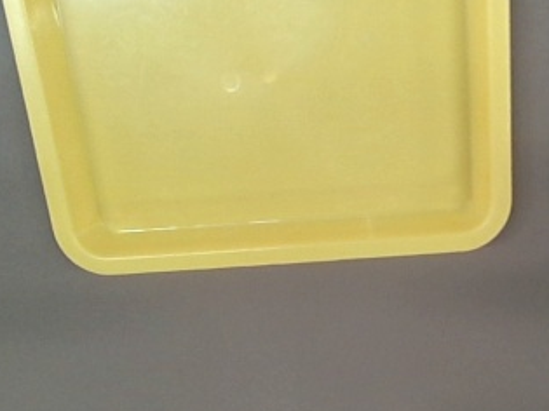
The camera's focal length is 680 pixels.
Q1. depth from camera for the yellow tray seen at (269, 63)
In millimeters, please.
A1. 494mm

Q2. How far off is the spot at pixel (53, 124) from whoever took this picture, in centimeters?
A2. 50.8cm

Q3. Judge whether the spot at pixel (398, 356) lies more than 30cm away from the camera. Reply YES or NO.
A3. YES

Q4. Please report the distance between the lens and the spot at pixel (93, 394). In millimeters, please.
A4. 583mm

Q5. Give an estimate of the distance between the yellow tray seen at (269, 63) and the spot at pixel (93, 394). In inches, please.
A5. 12.3in

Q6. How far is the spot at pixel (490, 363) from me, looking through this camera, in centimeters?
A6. 52.6cm

